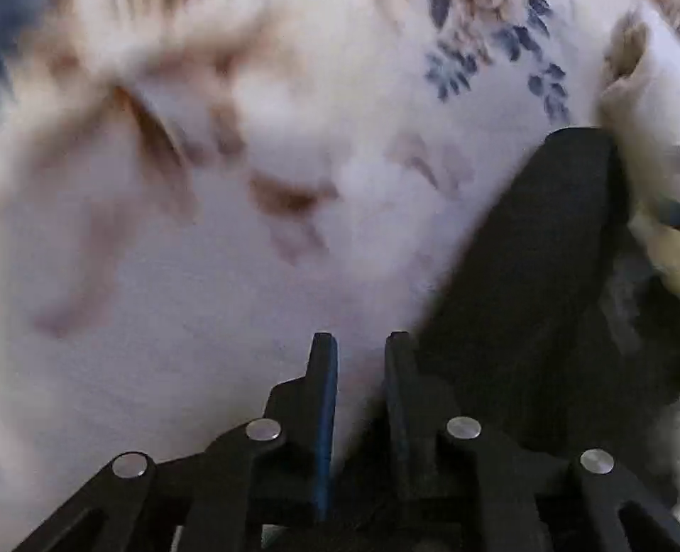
(1) Which is closer: point (197, 164), point (38, 173)?
Solution: Out of point (197, 164) and point (38, 173), closest to the camera is point (38, 173).
(2) Which of point (489, 328) and point (146, 46) is at the greater distance from the camera?
Solution: Looking at point (489, 328) and point (146, 46), the one further back is point (489, 328).
(3) What distance separates point (302, 69) from the camera? Roughly is fine.
Solution: Along the camera's viewing axis, point (302, 69) is 6 in out.
(4) Report the depth value at point (255, 503). Roughly is fine.
Solution: The range from the camera to point (255, 503) is 3 in.
(5) camera to point (418, 455) distance pls
Roughly is fine.
Solution: The range from the camera to point (418, 455) is 3 in.
(6) What is the distance between point (418, 455) and point (489, 328), measured point to point? Roughly is fine.
Solution: Point (418, 455) and point (489, 328) are 5 in apart.
